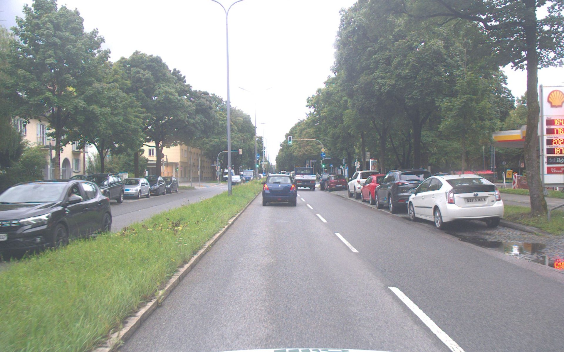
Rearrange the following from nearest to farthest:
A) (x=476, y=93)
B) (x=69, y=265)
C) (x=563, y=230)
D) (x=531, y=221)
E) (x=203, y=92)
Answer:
(x=69, y=265)
(x=563, y=230)
(x=531, y=221)
(x=476, y=93)
(x=203, y=92)

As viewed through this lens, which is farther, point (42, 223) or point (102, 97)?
point (102, 97)

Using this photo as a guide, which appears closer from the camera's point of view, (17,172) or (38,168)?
(17,172)

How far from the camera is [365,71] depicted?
2686cm

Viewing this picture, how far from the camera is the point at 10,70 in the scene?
84.1ft

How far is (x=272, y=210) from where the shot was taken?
2029 centimetres

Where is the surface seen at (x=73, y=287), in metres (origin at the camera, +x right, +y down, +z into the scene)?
(-1.96, 1.00, 4.36)

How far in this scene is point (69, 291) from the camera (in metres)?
4.41

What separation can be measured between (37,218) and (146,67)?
33863 mm

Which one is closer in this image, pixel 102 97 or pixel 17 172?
pixel 102 97

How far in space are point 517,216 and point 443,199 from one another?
2579 millimetres

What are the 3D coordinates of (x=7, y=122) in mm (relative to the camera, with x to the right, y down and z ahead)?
(-17117, -2954, 29096)

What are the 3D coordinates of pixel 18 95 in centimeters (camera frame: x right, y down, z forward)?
(-1530, -422, 2712)

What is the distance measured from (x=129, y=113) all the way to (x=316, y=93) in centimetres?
1954

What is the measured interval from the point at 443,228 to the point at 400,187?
504 centimetres

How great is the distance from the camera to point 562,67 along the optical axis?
15553 millimetres

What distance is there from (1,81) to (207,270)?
24790mm

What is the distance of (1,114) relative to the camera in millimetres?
26338

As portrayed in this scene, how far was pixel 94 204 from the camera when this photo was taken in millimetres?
11080

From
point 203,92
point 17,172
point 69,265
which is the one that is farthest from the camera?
point 203,92

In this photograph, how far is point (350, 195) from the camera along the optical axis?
105 feet

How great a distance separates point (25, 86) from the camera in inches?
994

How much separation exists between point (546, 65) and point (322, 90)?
32.5 m
